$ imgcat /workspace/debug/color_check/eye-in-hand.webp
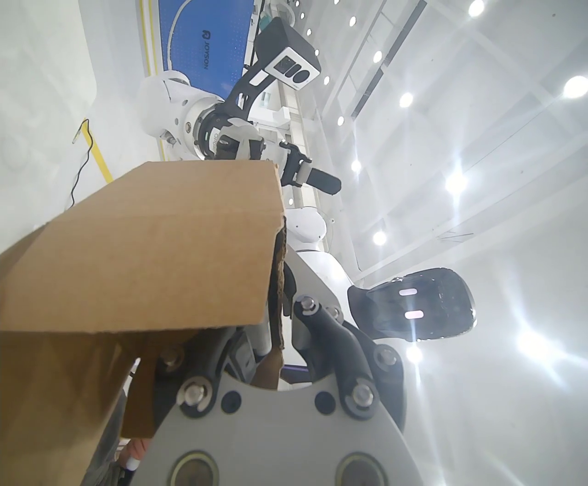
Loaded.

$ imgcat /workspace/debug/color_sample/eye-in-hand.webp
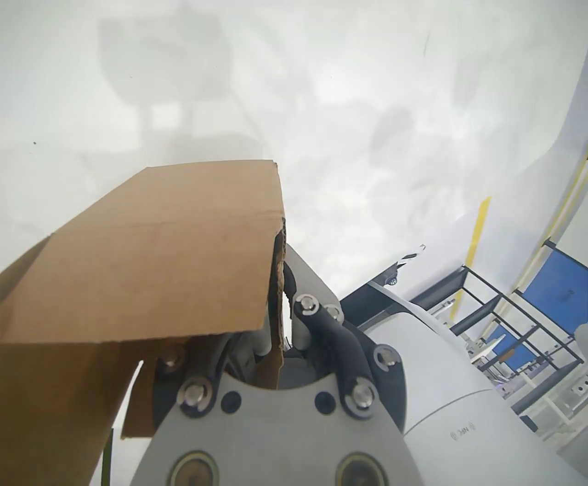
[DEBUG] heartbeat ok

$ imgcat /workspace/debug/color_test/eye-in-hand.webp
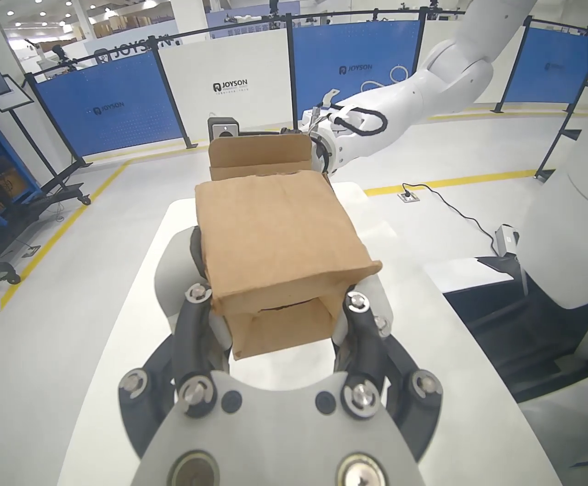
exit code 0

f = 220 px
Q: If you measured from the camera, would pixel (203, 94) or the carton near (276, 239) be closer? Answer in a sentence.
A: The carton near (276, 239) is the nearer one.
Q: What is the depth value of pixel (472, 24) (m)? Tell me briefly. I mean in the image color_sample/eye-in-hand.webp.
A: About 0.17 meters from the camera.
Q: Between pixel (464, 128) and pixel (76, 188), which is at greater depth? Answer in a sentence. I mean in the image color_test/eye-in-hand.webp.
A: Pixel (464, 128) lies farther out.
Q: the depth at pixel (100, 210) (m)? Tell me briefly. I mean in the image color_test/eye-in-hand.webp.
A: 1.94 meters.
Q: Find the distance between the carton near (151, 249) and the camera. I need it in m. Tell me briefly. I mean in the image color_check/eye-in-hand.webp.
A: 0.05 meters from the camera.
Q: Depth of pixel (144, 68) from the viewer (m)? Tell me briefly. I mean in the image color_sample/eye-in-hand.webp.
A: 0.12 meters or so.
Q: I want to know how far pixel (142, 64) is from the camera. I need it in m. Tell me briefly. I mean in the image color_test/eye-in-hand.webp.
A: Depth: 2.25 meters.
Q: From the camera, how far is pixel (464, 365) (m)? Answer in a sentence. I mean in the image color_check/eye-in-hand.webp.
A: It's 2.99 meters away.
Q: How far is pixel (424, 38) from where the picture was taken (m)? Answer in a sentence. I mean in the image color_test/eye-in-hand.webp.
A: The depth is 2.31 meters.
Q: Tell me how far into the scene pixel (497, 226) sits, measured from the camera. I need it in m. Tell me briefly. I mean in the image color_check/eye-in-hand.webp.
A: Roughly 2.78 meters from the viewpoint.
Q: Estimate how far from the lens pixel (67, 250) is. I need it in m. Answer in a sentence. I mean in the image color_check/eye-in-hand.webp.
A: It's about 0.05 meters away.
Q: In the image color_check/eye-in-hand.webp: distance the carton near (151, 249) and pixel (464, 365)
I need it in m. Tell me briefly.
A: 4.32 meters or so.
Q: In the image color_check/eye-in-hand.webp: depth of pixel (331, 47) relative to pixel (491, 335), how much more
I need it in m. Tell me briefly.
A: 2.62 meters behind.
